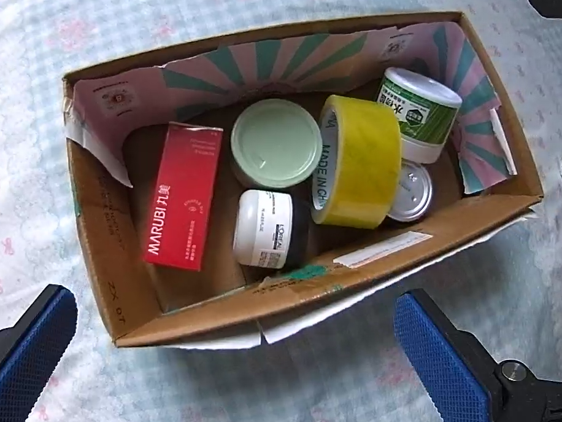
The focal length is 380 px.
Would a person facing the camera need to reach to their right to get the small metal tin @ column 412, row 191? no
Compared with the right side of the image, does the left side show less or more of the green-and-white jar? less
